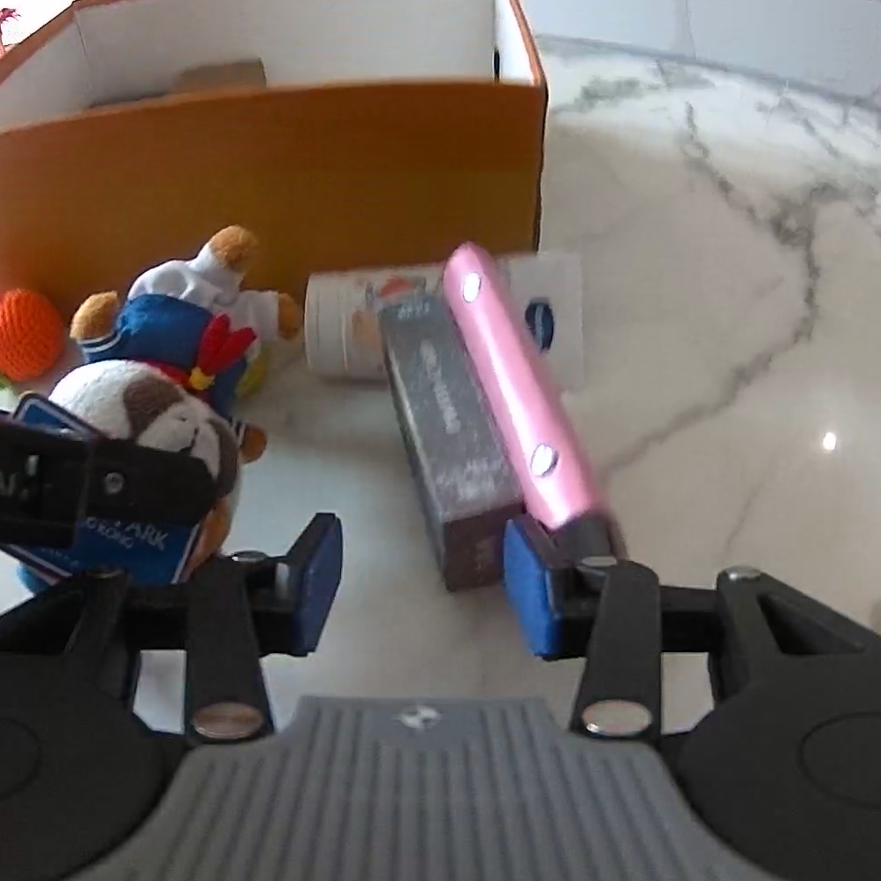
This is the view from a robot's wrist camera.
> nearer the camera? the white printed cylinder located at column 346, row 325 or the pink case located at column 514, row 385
the pink case
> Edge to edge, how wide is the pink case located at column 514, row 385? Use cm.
approximately 1.9 cm
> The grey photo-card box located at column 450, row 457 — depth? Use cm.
approximately 18.3 cm
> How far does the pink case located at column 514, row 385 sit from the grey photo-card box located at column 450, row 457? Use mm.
approximately 27 mm
